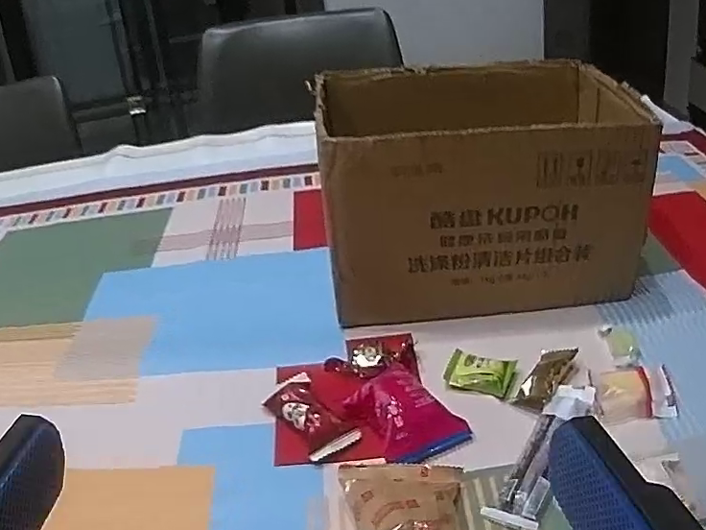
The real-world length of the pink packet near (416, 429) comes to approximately 6.0 cm.
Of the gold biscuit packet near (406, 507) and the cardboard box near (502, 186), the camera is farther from the cardboard box.
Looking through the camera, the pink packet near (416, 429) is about 32.1 cm away.
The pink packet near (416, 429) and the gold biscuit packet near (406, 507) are 6.6 cm apart.
